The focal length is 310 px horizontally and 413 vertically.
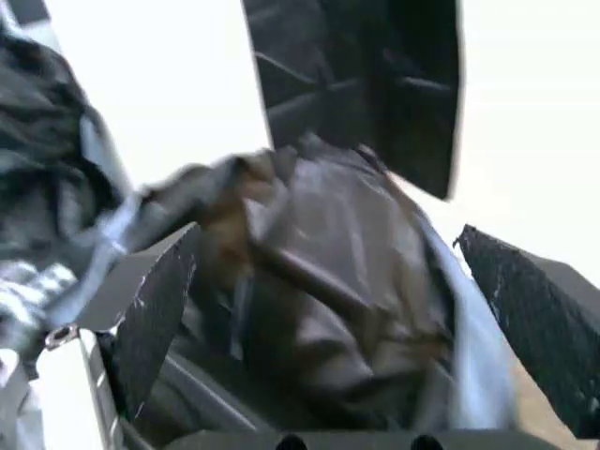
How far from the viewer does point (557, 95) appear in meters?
0.39

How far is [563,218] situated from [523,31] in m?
0.22

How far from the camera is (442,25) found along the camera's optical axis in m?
0.34

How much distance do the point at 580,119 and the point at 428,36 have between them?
0.23 metres

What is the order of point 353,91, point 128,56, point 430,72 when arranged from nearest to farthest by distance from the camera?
point 430,72, point 353,91, point 128,56

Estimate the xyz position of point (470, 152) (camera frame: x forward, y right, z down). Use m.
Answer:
(0.454, 0.262, -0.083)

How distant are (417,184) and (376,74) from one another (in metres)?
0.14

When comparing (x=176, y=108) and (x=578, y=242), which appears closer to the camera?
(x=578, y=242)

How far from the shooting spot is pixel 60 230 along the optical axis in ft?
1.85

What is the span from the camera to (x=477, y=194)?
47.6 centimetres

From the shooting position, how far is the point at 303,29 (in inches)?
16.78

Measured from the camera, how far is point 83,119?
25.26 inches

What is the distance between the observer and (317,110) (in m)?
0.47

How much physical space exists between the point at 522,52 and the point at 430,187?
6.55 inches

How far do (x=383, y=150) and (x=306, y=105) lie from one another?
0.445ft

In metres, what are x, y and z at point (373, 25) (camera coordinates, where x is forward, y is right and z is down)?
(0.414, 0.106, -0.206)

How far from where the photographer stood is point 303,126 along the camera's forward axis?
1.570 ft

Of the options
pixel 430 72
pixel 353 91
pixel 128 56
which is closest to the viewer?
pixel 430 72

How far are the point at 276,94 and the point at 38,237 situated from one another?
45.7 cm

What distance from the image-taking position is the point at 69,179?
0.61 m

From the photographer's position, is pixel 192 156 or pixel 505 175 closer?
pixel 505 175

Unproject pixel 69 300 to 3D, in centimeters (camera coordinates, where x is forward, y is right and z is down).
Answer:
(23.8, -17.9, 4.4)

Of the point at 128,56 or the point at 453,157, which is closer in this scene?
the point at 453,157
